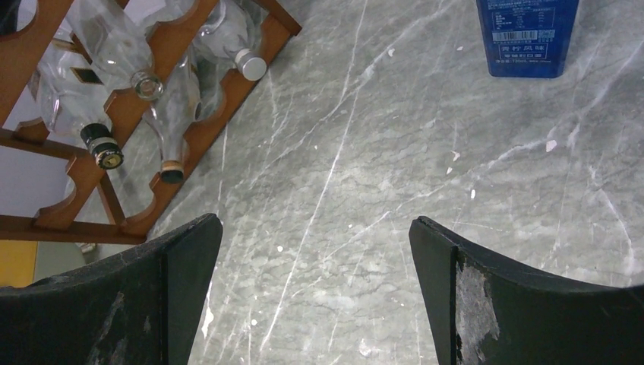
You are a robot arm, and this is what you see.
the wine bottle at (70, 94) L/R - left
gripper advance to level with the wine bottle at (70, 94) - 23.9 centimeters
